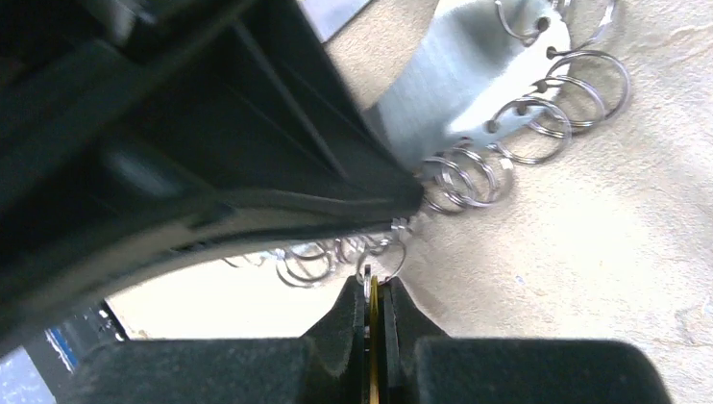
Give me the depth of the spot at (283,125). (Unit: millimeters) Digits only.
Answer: 104
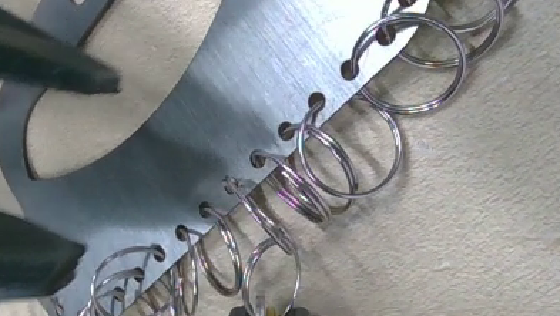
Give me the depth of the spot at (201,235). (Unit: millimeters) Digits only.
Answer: 159
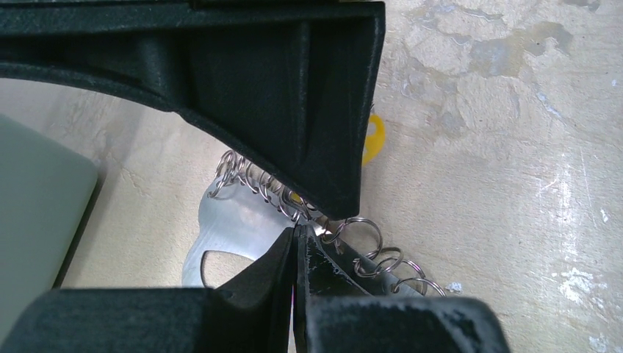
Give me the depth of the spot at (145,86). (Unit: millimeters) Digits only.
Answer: 80
